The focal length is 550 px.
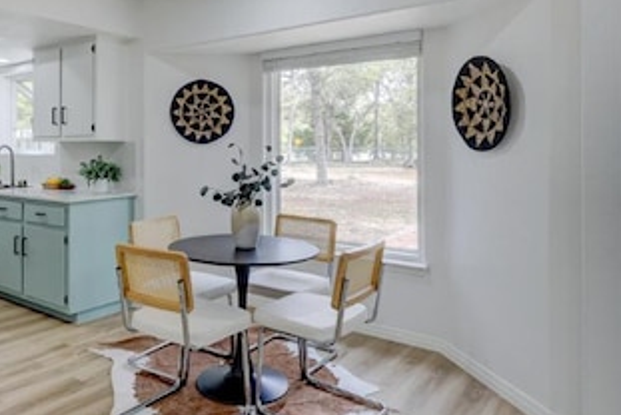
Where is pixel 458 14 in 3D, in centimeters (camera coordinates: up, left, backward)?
(114, -83, -331)

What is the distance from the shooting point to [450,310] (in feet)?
12.2

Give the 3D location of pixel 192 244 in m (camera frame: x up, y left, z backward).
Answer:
(-0.20, 0.67, -3.01)

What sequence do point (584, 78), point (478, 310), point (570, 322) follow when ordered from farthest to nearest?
point (478, 310)
point (570, 322)
point (584, 78)

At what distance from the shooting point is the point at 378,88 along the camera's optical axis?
4007 mm

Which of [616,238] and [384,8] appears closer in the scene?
[616,238]

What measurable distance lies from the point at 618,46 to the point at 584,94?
200mm

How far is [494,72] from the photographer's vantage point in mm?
3102

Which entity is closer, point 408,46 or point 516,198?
point 516,198

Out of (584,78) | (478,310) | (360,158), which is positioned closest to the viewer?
(584,78)

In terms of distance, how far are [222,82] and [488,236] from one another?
90.3 inches

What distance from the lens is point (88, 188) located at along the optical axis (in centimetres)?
444

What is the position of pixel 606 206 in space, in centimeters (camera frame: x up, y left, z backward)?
(3, -107, -232)

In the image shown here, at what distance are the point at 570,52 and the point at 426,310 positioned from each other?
1824 mm

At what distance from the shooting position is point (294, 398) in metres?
2.96

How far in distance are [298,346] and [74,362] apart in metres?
1.34

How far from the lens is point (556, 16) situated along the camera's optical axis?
2726 mm

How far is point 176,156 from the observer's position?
14.4 feet

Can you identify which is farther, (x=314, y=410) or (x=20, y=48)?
(x=20, y=48)

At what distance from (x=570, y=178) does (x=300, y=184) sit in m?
2.09

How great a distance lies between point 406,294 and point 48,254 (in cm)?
257

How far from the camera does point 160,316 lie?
2.60 m

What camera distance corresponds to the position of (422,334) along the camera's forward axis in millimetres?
3852
